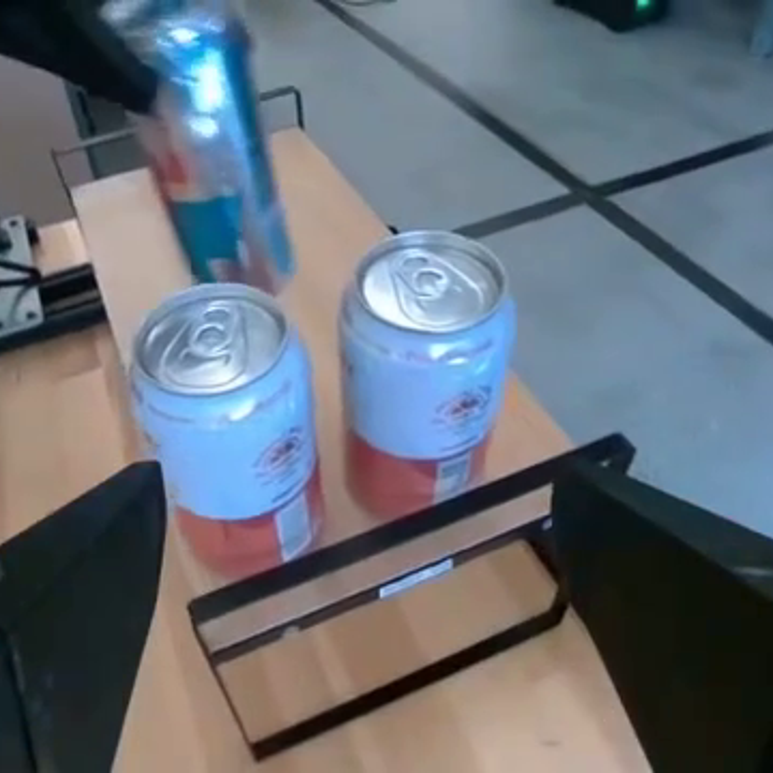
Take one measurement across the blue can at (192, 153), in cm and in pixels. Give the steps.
Real span: about 4.7 cm
Edge pixels: (151, 162), (265, 139)
Span in the image = sqrt((265 - 151)^2 + (162 - 139)^2) = 116 px
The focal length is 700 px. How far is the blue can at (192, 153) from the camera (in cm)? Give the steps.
Distance from the camera = focal length * real span / span in the image = 700 * 4.7 / 116 = 28.4 cm
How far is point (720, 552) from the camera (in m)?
0.075
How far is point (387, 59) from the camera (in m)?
3.061
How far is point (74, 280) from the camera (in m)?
0.676
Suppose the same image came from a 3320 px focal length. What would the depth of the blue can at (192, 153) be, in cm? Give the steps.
Distance from the camera = focal length * real span / span in the image = 3320 * 4.7 / 116 = 134.5 cm
